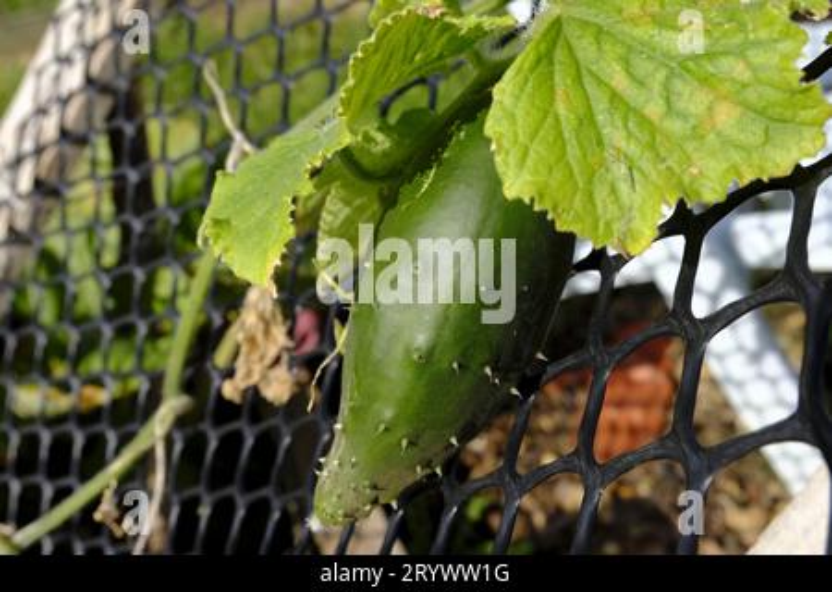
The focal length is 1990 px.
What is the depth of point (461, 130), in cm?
48.3
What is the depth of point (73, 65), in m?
0.839
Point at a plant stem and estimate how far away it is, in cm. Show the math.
Position in the image: (187, 326)
Edges: (165, 400), (209, 252)
Size in pixels = sqrt((209 - 165)^2 + (400 - 252)^2) = 154 px
Physical size: about 5.5 cm
Distance from the camera = focal length * physical size / size in pixels = 1990 * 5.5 / 154 = 71.1 cm
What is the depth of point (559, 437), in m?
0.922
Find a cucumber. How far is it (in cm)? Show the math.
Position in the image: (437, 341)
Edges: (355, 518), (489, 145)
Size in pixels = sqrt((489 - 355)^2 + (518 - 145)^2) = 396 px
Physical size: about 9.5 cm
Distance from the camera = focal length * physical size / size in pixels = 1990 * 9.5 / 396 = 47.7 cm
